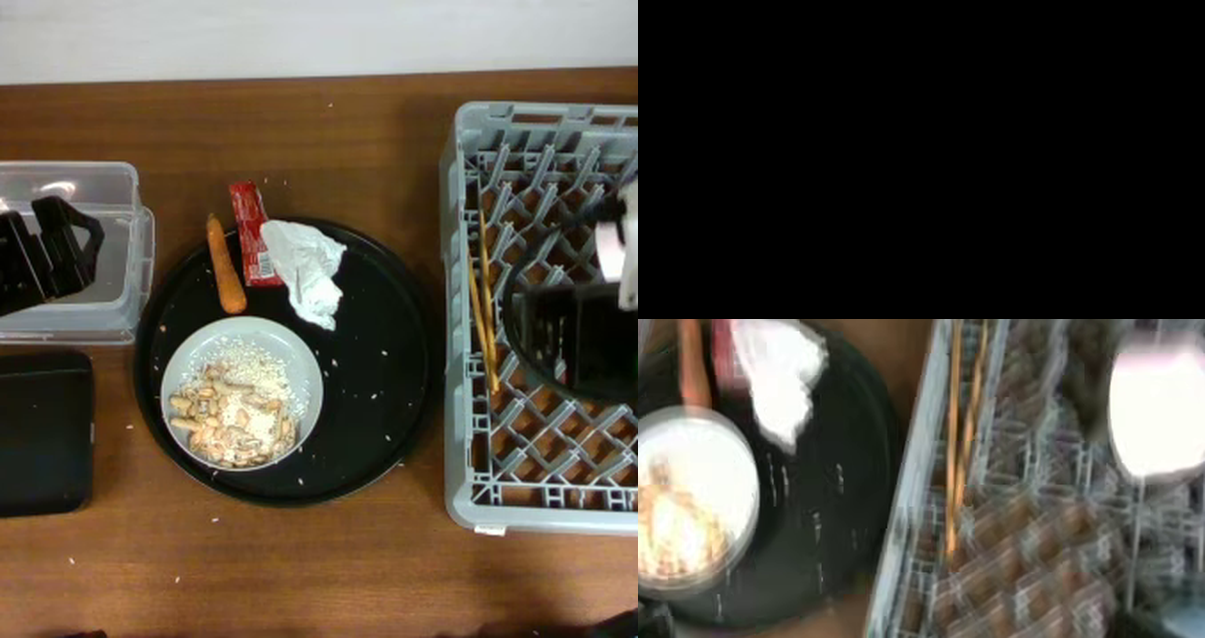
(1) So how far away from us is the small white bowl @ [1162, 407] in this picture?
[1] 10 centimetres [2] 37 centimetres [3] 19 centimetres
Solution: [2]
(2) So how far away from us is the spot at [1022, 633] in this picture?
[1] 61 centimetres [2] 43 centimetres
Solution: [2]
(3) So how far away from us is the spot at [886, 360] in this picture?
[1] 51 centimetres [2] 84 centimetres
Solution: [1]
(4) So how far away from us is the spot at [1134, 563] in this picture?
[1] 61 centimetres [2] 122 centimetres [3] 43 centimetres [4] 87 centimetres
Solution: [3]
(5) So how far away from us is the spot at [899, 541] in this picture?
[1] 25 centimetres [2] 54 centimetres [3] 37 centimetres
Solution: [3]
(6) So how far away from us is the spot at [982, 633] in this picture?
[1] 43 centimetres [2] 26 centimetres
Solution: [1]
